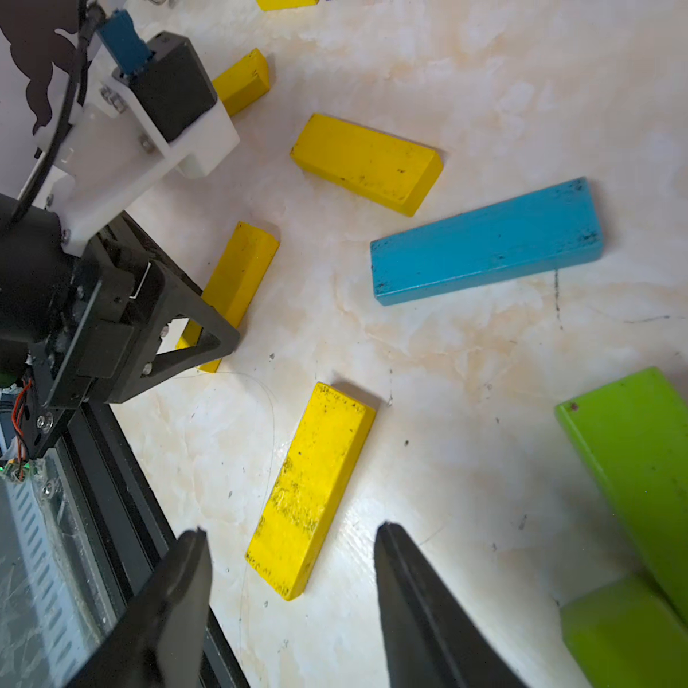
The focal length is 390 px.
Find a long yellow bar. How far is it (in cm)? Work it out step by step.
Position in the image: (311, 489)
Edge pixels: (276, 479), (338, 505)
Apparent size = sqrt((338 - 276)**2 + (505 - 479)**2) = 67 px
Real size ~ 3.2 cm
Distance = focal length * real size / apparent size = 390 * 3.2 / 67 = 18.6 cm
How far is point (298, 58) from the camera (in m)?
0.286
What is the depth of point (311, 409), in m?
0.194
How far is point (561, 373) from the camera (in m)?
0.154
